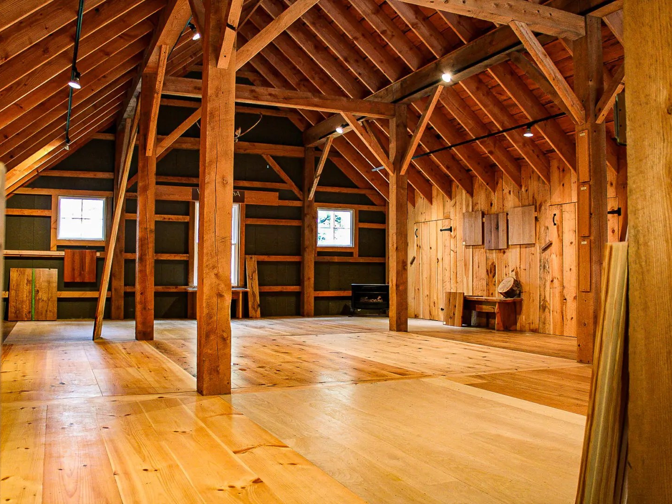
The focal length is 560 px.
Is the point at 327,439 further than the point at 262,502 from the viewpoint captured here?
Yes

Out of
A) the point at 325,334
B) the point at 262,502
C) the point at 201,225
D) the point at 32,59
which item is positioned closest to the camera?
the point at 262,502

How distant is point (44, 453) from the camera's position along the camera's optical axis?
2.57 meters

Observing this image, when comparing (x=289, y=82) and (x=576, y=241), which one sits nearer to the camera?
(x=576, y=241)

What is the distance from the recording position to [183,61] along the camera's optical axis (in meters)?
9.76

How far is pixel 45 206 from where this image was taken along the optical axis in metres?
10.1

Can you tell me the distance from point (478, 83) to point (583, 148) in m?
2.99

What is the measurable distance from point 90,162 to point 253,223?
3.30m

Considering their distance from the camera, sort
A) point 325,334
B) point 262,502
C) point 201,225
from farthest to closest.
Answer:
1. point 325,334
2. point 201,225
3. point 262,502

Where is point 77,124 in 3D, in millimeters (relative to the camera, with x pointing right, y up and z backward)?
(-3877, 1913, -8354)

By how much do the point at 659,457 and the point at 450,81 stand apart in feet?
23.8

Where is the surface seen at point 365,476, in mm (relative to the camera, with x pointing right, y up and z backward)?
(123, -938, -2362)

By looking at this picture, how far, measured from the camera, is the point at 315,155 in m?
12.0

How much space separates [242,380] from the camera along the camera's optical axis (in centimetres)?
449

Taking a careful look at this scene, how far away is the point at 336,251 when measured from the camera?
12.3 m

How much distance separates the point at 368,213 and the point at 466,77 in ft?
17.8

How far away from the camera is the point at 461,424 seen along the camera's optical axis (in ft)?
10.5

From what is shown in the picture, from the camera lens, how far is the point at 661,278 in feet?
3.46

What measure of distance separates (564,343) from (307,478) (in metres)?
6.13

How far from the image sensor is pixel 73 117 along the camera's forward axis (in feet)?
25.5

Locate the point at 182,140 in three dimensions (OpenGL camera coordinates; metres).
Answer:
(-2.98, 2.16, -10.90)

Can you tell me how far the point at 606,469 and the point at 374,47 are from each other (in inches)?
322
